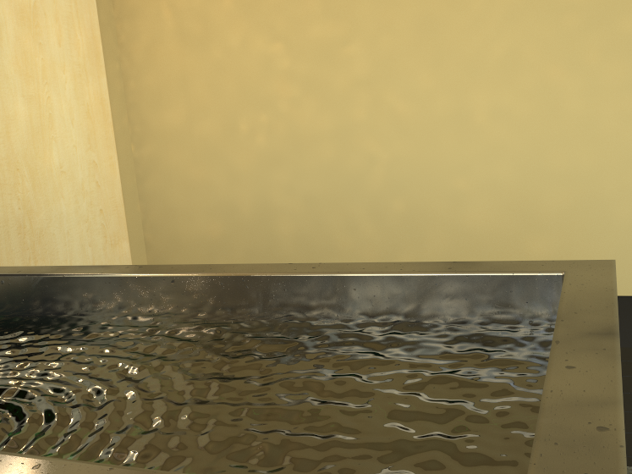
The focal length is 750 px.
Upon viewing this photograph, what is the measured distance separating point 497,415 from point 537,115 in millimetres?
2838

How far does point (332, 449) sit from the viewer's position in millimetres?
1122

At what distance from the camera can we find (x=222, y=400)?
134 cm

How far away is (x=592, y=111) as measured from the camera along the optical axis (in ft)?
12.0

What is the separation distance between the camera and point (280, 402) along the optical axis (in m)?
1.30

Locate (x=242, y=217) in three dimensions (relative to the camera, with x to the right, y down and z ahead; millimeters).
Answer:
(-439, -119, 4454)

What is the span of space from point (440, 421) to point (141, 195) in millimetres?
3757

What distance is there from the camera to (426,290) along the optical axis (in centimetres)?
163

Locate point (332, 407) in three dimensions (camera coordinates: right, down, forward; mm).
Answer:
(26, 281, 1261)

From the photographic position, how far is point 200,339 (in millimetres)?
1694

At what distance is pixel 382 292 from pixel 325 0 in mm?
2714

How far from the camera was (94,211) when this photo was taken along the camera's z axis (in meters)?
4.25

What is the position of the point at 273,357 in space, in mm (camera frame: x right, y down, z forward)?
(-86, 244, 1535)

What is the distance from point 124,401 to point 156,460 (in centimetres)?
27

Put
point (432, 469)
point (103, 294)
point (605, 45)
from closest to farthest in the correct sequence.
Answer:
point (432, 469)
point (103, 294)
point (605, 45)

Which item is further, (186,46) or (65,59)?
(186,46)

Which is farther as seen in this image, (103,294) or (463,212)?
(463,212)

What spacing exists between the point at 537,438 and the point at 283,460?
1.30 feet

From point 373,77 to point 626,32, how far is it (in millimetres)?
1233

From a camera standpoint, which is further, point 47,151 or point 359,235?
point 359,235

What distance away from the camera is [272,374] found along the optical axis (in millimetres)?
1438

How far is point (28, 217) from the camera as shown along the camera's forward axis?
3750 millimetres

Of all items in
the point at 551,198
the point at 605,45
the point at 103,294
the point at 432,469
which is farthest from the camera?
the point at 551,198
